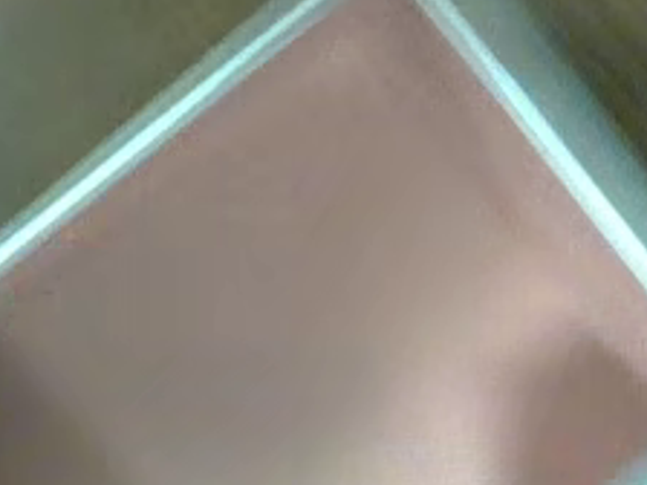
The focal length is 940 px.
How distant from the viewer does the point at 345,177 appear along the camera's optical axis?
0.24 m

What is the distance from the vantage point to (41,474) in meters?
0.24

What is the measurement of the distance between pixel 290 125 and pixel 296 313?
1.87 inches

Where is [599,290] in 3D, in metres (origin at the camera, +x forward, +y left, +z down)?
(0.240, -0.070, 0.012)

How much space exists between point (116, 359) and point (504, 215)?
10.5 cm

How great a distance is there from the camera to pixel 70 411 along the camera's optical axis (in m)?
0.24

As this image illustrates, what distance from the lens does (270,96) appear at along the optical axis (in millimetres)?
238

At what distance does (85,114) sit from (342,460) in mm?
111

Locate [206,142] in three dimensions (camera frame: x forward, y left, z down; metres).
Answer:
(0.238, 0.030, -0.025)

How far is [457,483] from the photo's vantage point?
0.24m

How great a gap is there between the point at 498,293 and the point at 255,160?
0.230 ft

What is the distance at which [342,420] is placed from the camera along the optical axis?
0.790 feet

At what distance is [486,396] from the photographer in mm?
241

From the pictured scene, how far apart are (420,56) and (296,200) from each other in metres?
0.05

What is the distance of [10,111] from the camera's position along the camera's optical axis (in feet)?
0.78

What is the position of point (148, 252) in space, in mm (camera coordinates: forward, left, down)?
(239, 45, 3)

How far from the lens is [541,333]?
0.24m

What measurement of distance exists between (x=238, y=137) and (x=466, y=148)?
0.188 feet
